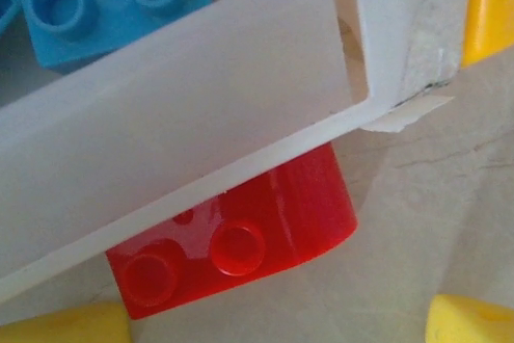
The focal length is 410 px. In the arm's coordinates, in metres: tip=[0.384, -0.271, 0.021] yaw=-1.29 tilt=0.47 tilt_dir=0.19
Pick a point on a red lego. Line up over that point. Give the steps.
Red lego: pixel (291, 213)
Going straight down, the gripper lands at: (275, 316)
Error right in the picture ≈ 0.002 m
Error up in the picture ≈ 0.026 m
Picture right, in the arm's axes = (cos(yaw), sin(yaw)) = (cos(-1.29), sin(-1.29)) = (0.277, -0.961)
Picture up, in the arm's axes = (-sin(yaw), cos(yaw)) = (0.961, 0.277)
Move = error right * picture right + error up * picture up = 0.002 * (0.277, -0.961) + 0.026 * (0.961, 0.277) = (0.026, 0.005) m
New position = tip + move = (0.384, -0.271) + (0.026, 0.005) = (0.410, -0.266) m
Length of the move = sqrt(0.026^2 + 0.005^2) = 0.026 m
Lined up before the move (within 0.02 m)? 0.026 >= 0.02, so no
